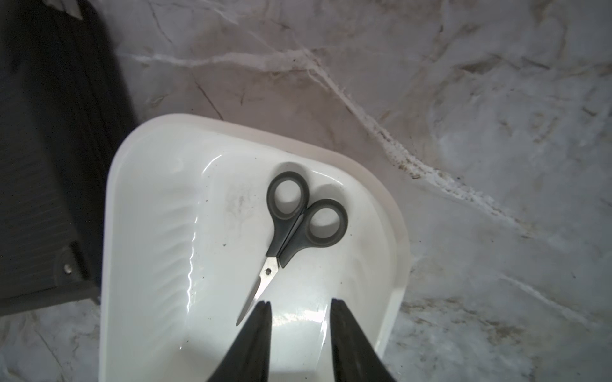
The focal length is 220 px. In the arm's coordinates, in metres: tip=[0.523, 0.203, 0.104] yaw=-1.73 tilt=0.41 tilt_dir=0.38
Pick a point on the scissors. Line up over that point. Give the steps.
Scissors: at (294, 236)
Where the gripper would land: (323, 249)
Offset right in the picture ≈ -0.023 m
Offset up in the picture ≈ 0.007 m
Picture right, in the arm's axes = (cos(yaw), sin(yaw)) = (cos(-1.73), sin(-1.73)) = (-0.159, -0.987)
Picture up, in the arm's axes = (-sin(yaw), cos(yaw)) = (0.987, -0.159)
Move = offset right × picture right + offset up × picture up = -0.023 × (-0.159, -0.987) + 0.007 × (0.987, -0.159) = (0.011, 0.022) m
Target = tip + move = (0.523, 0.203) + (0.011, 0.022) = (0.534, 0.225) m
Length of the move = √(0.011² + 0.022²) = 0.025 m
Lined up already (within 0.02 m)? 0.025 ≥ 0.02, so no
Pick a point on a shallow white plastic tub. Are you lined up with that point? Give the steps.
Shallow white plastic tub: at (188, 224)
Where the gripper would land: (323, 249)
Offset right in the picture ≈ -0.116 m
Offset up in the picture ≈ 0.012 m
Picture right, in the arm's axes = (cos(yaw), sin(yaw)) = (cos(-1.73), sin(-1.73)) = (-0.159, -0.987)
Picture up, in the arm's axes = (-sin(yaw), cos(yaw)) = (0.987, -0.159)
Move = offset right × picture right + offset up × picture up = -0.116 × (-0.159, -0.987) + 0.012 × (0.987, -0.159) = (0.030, 0.113) m
Target = tip + move = (0.523, 0.203) + (0.030, 0.113) = (0.553, 0.316) m
Length of the move = √(0.030² + 0.113²) = 0.117 m
Lined up (within 0.02 m)? 0.117 ≥ 0.02, so no
